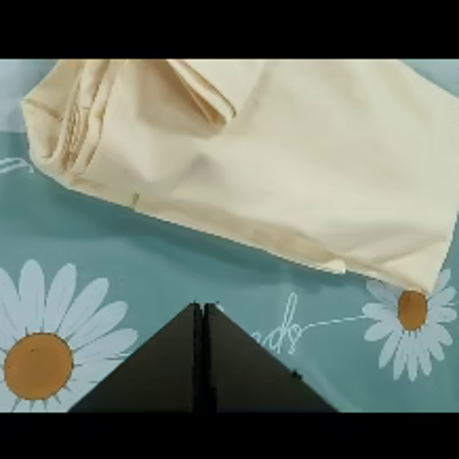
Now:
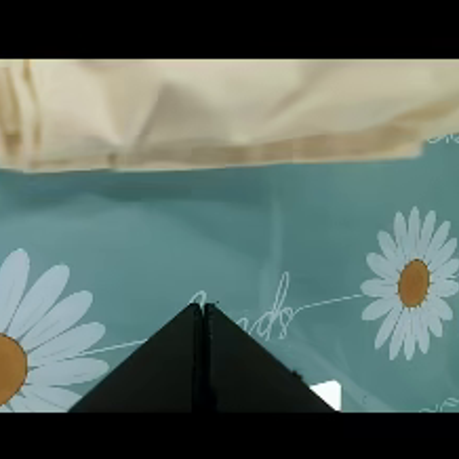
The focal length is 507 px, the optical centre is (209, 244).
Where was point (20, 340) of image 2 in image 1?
[67, 340]
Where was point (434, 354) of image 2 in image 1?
[437, 377]
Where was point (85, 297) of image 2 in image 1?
[121, 307]
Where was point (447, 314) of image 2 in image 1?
[446, 339]
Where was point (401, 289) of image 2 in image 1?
[400, 313]
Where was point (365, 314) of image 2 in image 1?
[367, 335]
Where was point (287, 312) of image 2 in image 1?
[295, 329]
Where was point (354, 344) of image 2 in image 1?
[359, 362]
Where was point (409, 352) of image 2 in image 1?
[412, 374]
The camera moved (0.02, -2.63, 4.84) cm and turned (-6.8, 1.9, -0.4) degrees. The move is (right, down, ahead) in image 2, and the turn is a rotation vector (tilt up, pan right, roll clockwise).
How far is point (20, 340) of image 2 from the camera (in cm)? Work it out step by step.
Match in image 1: (67, 340)
Lens distortion: small
Corrected for the turn = (67, 340) rotated by (6.8, -1.9, 0.4) degrees = (51, 278)
Disparity in y = 278 - 340 = -62 px
Pixels from centre = 278 - 244 = 34 px
Depth = (focal length · move down - pixels from centre · move ahead) / disparity = (507 · (-2.63) - 34 · 4.84) / (-62) = (-1333.41 - 164.56) / (-62) = -1497.97 / (-62) = 24.2 cm
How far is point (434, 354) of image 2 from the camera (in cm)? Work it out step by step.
Match in image 1: (437, 377)
Lens distortion: small
Corrected for the turn = (437, 377) rotated by (6.8, -1.9, 0.4) degrees = (411, 314)
Disparity in y = 314 - 354 = -40 px
Pixels from centre = 314 - 244 = 70 px
Depth = (focal length · move down - pixels from centre · move ahead) / disparity = (507 · (-2.63) - 70 · 4.84) / (-40) = (-1333.41 - 338.8) / (-40) = -1672.21 / (-40) = 41.8 cm
